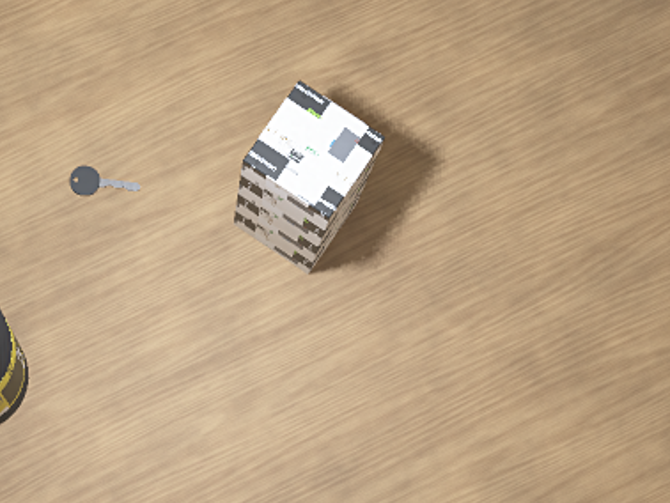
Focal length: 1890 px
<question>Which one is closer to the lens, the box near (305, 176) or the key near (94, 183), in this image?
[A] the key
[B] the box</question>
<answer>[B]</answer>
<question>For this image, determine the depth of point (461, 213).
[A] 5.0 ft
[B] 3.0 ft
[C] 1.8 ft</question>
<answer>[A]</answer>
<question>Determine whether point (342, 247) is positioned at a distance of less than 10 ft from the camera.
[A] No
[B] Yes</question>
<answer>[B]</answer>
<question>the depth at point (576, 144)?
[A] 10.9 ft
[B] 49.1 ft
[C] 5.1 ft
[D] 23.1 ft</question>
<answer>[C]</answer>
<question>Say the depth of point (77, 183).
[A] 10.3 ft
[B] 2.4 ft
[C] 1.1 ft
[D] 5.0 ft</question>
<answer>[D]</answer>
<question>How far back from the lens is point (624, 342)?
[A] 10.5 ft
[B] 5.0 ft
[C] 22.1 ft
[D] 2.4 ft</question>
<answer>[B]</answer>
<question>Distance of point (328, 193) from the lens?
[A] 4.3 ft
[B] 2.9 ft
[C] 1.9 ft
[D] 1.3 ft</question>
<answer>[A]</answer>
